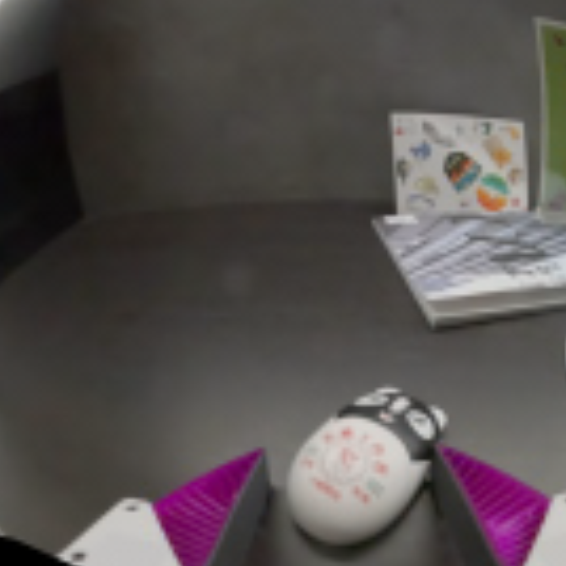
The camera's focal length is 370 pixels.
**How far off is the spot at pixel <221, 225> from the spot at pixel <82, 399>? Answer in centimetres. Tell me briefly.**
The distance is about 36.5 cm.

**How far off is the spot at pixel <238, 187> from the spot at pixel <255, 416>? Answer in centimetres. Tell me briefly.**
The distance is about 49.1 cm.

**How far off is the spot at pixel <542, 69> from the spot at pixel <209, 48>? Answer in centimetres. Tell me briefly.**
The distance is about 52.1 cm.

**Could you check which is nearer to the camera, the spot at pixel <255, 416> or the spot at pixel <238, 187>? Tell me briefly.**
The spot at pixel <255, 416>, I think.

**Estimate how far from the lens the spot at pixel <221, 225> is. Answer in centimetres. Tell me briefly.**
About 57.5 cm.

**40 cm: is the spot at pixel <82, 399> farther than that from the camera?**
no

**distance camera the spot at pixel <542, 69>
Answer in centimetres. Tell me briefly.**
I'd estimate 33.6 cm.

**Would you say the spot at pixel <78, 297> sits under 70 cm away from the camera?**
yes

